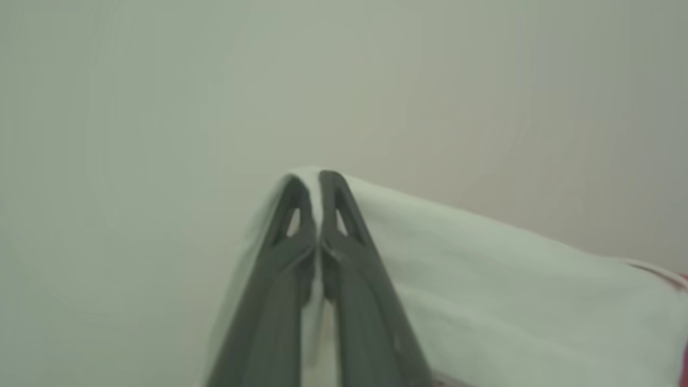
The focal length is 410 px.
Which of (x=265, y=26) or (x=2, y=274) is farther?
(x=265, y=26)

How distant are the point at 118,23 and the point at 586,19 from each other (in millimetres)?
378

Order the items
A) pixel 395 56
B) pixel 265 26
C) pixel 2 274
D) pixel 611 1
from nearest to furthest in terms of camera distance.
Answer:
pixel 2 274 < pixel 265 26 < pixel 395 56 < pixel 611 1

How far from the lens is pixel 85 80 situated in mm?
229

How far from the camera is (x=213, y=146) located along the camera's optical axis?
28.7 cm

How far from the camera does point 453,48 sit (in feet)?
1.109

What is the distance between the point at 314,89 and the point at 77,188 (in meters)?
0.176

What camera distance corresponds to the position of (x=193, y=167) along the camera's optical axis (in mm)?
270

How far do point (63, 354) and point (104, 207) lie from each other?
8.7 centimetres

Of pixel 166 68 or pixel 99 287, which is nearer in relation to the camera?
pixel 99 287

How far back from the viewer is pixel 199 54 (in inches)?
10.25

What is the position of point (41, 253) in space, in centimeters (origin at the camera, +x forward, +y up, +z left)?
(20.4, -3.3, 16.4)

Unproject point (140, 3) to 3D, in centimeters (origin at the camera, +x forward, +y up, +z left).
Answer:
(25.5, 13.0, 13.9)

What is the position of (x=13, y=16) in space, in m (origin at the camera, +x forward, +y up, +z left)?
(0.223, 0.111, 0.207)

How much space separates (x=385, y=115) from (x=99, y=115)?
0.213m

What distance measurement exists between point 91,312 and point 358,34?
0.862 feet

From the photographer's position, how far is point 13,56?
21.5 centimetres

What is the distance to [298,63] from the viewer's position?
298mm

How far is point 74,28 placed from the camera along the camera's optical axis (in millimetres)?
236

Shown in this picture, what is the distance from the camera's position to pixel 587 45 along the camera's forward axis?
1.207ft

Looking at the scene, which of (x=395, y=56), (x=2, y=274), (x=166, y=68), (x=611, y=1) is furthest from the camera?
(x=611, y=1)

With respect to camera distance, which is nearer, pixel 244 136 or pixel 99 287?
pixel 99 287
